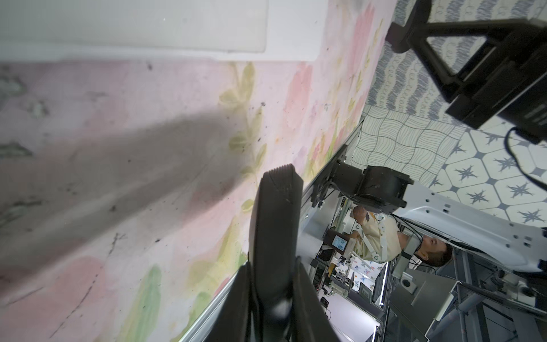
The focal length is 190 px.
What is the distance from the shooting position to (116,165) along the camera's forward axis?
8.2 cm

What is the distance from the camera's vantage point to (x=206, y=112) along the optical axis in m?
0.111

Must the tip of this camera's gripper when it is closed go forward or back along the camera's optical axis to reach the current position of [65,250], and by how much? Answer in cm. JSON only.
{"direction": "back", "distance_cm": 1.7}

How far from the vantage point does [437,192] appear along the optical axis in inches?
24.85

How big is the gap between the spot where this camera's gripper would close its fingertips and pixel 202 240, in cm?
7.7

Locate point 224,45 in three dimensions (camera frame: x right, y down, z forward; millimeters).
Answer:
(-22, -56, 95)

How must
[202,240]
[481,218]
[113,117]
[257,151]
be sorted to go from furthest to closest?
[481,218], [257,151], [202,240], [113,117]

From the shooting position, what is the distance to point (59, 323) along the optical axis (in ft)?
0.280

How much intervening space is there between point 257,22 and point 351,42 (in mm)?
232

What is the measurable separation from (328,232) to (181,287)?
822 millimetres

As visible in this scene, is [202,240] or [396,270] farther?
[396,270]

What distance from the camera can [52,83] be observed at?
5.9 centimetres

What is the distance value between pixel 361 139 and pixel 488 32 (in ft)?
1.867

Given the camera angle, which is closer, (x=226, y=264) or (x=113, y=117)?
(x=113, y=117)

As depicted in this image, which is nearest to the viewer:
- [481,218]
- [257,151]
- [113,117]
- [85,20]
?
[85,20]

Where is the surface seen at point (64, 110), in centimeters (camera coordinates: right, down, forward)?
(-6.8, -1.7, 6.4)

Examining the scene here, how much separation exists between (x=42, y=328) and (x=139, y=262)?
38 mm

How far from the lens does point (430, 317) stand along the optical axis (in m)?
0.551

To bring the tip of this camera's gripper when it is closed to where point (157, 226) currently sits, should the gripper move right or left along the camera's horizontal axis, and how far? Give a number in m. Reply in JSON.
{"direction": "left", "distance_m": 0.065}

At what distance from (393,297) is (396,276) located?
0.374 ft

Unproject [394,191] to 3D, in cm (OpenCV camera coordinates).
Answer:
(23.7, 4.6, 36.7)

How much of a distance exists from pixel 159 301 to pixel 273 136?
0.494 feet

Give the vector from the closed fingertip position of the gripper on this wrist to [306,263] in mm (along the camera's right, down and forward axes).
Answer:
(131, 276, 593)

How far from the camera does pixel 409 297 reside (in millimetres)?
714

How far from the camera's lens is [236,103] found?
12.9 centimetres

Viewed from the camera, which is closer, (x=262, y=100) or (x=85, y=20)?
(x=85, y=20)

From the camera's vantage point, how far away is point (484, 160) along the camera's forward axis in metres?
0.533
